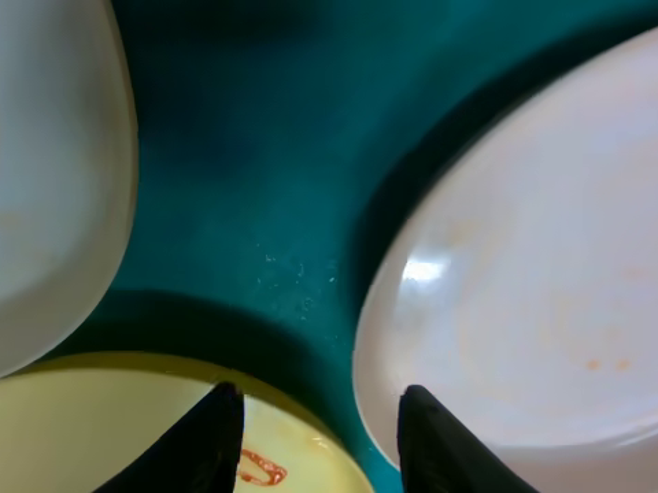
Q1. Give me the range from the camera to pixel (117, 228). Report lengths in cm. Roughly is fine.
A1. roughly 12 cm

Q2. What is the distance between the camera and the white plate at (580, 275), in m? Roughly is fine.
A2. roughly 0.15 m

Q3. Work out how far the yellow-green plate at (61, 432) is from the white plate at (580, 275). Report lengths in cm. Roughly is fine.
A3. roughly 19 cm

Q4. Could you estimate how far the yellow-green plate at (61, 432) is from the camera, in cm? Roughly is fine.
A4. roughly 16 cm

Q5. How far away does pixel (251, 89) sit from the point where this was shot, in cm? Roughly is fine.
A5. roughly 11 cm

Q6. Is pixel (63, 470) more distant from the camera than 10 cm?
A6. yep

